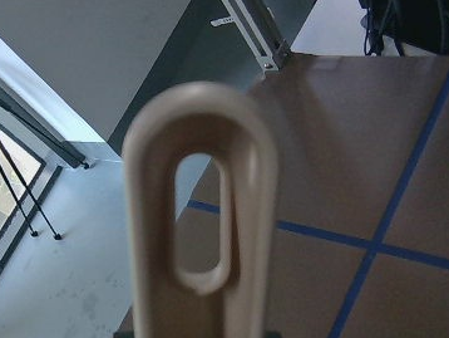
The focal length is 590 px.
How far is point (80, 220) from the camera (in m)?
2.052
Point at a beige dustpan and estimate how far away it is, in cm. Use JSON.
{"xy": [200, 322], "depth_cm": 13.3}
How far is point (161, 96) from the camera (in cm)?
11.1
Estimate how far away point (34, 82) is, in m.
1.808
